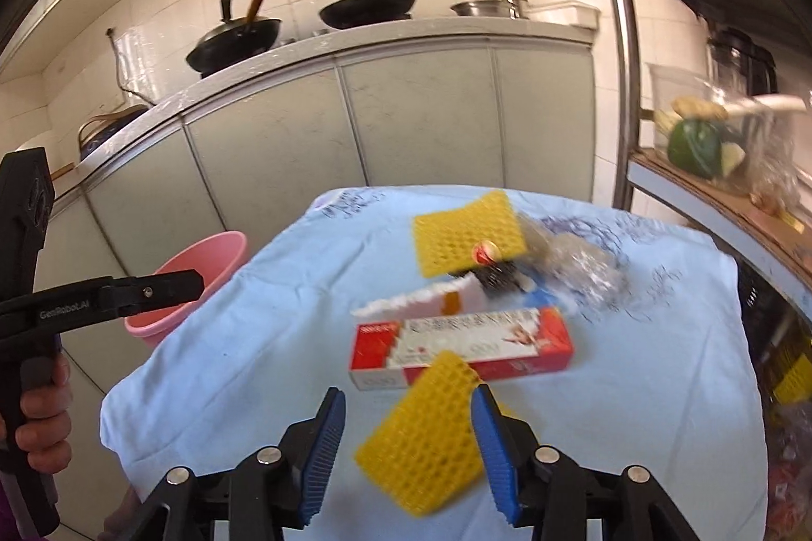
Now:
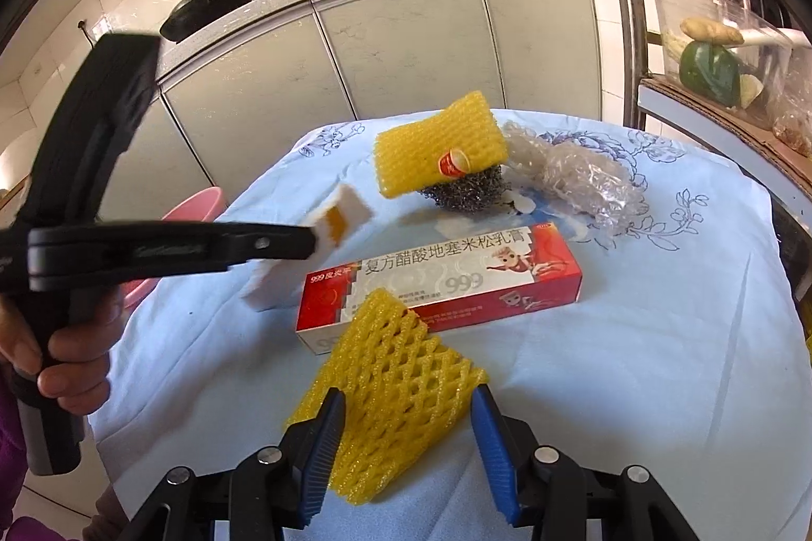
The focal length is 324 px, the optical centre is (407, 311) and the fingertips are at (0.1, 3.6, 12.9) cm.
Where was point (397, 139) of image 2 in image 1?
[434, 226]
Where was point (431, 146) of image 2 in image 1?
[464, 235]
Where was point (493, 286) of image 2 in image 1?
[506, 354]
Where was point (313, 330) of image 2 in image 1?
[363, 371]
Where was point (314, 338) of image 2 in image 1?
[363, 377]
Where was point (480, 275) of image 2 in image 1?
[496, 345]
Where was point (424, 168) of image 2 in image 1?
[460, 255]
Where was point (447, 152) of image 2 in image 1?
[480, 243]
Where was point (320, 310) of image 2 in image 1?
[370, 356]
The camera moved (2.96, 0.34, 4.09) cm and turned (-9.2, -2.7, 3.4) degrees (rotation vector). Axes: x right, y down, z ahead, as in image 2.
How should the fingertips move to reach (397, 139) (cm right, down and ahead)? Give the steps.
Same point in image 1: (434, 226)
Lens distortion: significant, but it mostly cancels in the depth
Without the rotation = (434, 226) rotated by (9.2, 2.7, -3.4) degrees = (444, 165)
Disparity in x = 444 - 397 = 47 px
Pixels from centre = 444 - 407 = 37 px
Depth = (focal length × move right - pixels from centre × move ahead) / disparity = (324 × 2.96 - 37 × 4.09) / 47 = (959.04 - 151.33) / 47 = 807.71 / 47 = 17.2 cm
Right of the camera ≈ -0.6 cm
Down from the camera ≈ -10.1 cm
Offset = (right, down, depth) - fingertips = (-0.6, -10.1, 17.2) - (0.1, 3.6, 12.9) = (-0.7, -13.7, 4.3) cm
Is that point where the fingertips would close? no
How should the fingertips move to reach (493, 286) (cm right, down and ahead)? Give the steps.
Same point in image 1: (506, 354)
Lens distortion: too large to triangulate
Estimated depth ≈ 13.4 cm
Right of the camera = (x - centre x) × depth / focal length = (493 - 407) × 13.4 / 324 = 3.6 cm
Down from the camera = (y - centre y) × depth / focal length = (286 - 311) × 13.4 / 324 = -1.0 cm
Offset = (right, down, depth) - fingertips = (3.6, -1.0, 13.4) - (0.1, 3.6, 12.9) = (3.5, -4.6, 0.5) cm
Is that point where the fingertips would close? no
